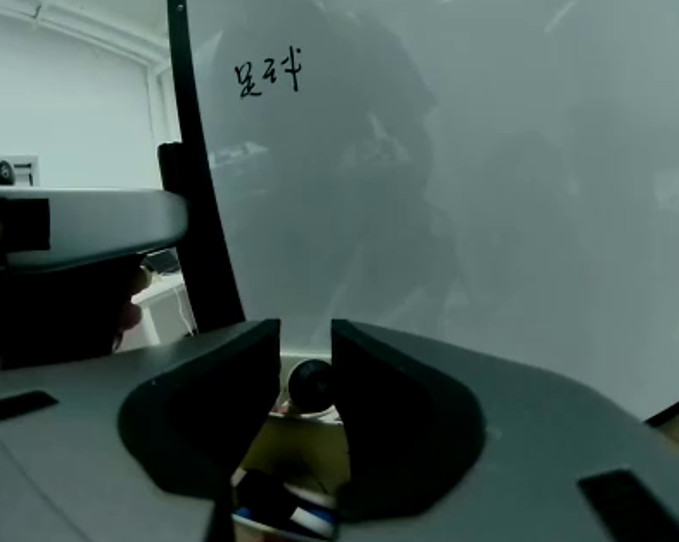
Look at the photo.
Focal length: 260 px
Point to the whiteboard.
(x=529, y=107)

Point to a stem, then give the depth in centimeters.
I can't tell, because I don't see any stem.

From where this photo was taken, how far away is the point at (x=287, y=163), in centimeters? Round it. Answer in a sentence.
The distance from the camera to the point at (x=287, y=163) is 14 centimetres.

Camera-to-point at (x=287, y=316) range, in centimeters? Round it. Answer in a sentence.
In camera coordinates, the point at (x=287, y=316) has a depth of 17 centimetres.

